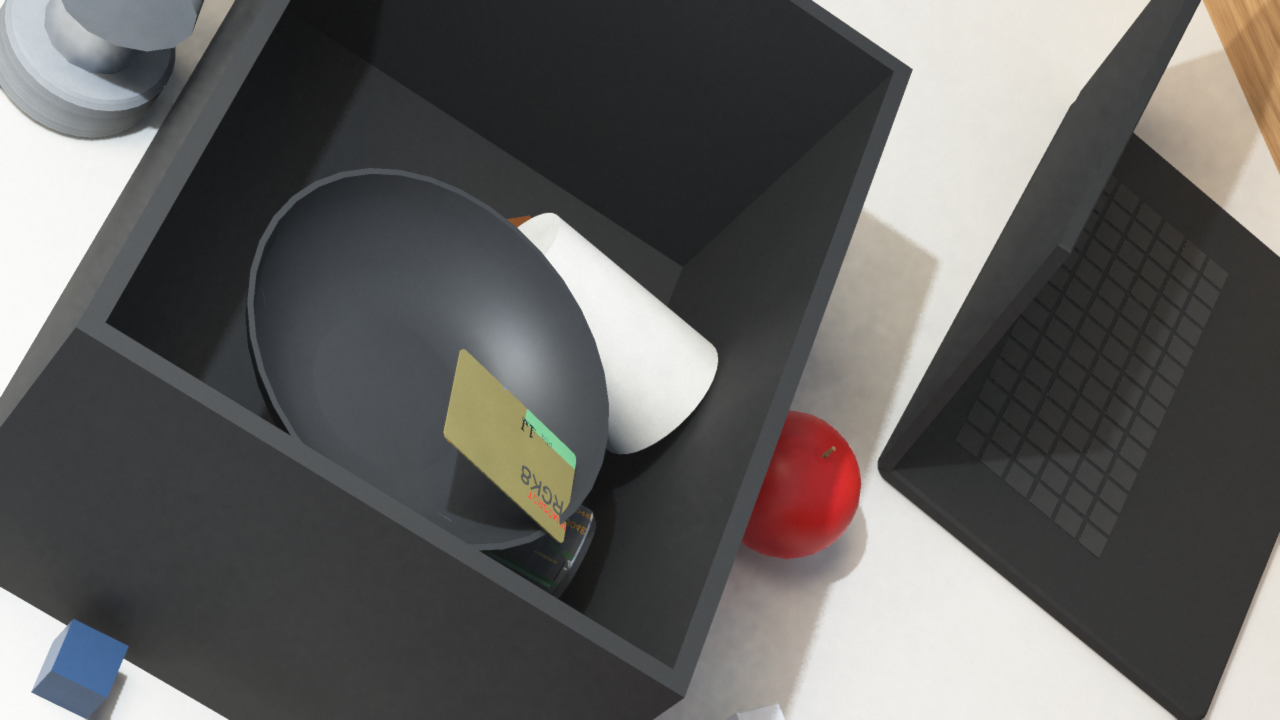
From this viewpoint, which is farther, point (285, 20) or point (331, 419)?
point (285, 20)

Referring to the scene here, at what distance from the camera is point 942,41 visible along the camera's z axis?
5.973 ft

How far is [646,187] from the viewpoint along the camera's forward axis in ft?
5.195

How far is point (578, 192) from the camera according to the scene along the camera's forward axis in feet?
5.263

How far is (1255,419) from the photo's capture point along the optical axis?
1.790m

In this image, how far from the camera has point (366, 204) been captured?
4.406ft

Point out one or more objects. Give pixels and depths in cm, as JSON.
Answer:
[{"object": "card", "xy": [510, 445], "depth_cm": 129.6}, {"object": "laptop", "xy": [1113, 395], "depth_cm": 173.7}]

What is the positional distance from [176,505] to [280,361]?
0.321 ft

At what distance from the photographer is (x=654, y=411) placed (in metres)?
1.413

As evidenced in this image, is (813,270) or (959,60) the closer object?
(813,270)

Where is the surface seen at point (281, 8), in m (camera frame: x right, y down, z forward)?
(-0.160, -0.157, 1.281)

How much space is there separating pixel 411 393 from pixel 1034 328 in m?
0.519

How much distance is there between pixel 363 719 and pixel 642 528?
6.68 inches

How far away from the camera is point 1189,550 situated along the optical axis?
1711mm

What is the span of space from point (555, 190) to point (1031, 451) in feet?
1.062

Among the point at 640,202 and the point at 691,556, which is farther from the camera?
the point at 640,202

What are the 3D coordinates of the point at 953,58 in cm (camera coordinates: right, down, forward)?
(19.9, -19.1, 181.9)

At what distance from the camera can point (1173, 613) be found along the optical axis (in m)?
1.681
